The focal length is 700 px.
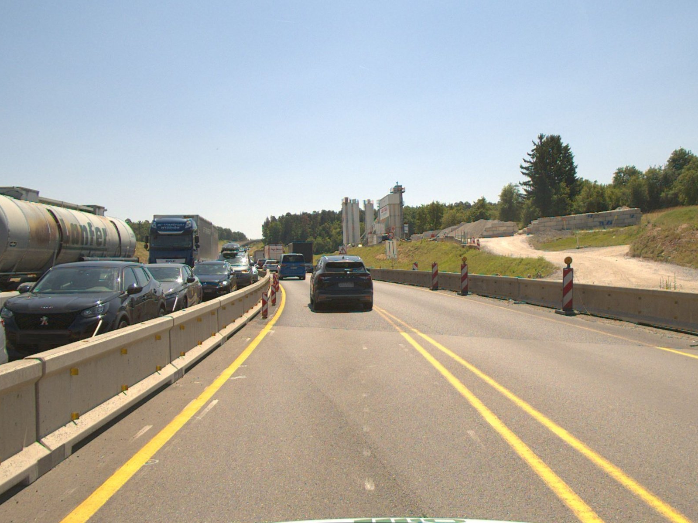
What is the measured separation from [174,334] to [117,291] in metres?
3.22

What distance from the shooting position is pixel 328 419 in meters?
6.89

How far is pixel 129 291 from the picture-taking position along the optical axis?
11.5m

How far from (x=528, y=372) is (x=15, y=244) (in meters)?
12.1

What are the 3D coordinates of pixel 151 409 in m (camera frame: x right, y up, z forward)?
(-2.11, -1.51, 7.63)

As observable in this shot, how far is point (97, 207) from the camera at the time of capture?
2380cm

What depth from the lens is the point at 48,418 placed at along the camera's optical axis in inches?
219

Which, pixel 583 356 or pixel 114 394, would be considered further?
pixel 583 356

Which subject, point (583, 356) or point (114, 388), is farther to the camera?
point (583, 356)

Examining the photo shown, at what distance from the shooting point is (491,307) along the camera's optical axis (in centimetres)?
2134

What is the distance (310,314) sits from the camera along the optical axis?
19925mm

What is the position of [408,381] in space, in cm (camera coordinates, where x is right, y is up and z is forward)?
(76, -146, 903)

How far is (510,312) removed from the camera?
19381 mm

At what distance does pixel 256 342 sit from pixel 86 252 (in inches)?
379

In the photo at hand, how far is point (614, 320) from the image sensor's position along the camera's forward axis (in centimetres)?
1644

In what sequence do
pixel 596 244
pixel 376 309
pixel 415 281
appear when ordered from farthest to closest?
1. pixel 596 244
2. pixel 415 281
3. pixel 376 309

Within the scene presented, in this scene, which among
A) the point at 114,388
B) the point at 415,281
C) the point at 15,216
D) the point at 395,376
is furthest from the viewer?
the point at 415,281

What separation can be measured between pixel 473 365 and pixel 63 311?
596cm

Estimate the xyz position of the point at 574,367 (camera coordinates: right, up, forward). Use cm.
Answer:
(319, -143, 988)

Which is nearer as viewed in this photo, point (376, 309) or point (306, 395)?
point (306, 395)

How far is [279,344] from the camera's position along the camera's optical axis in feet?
43.6

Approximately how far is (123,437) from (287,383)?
9.49ft

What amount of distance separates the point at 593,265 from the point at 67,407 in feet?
150
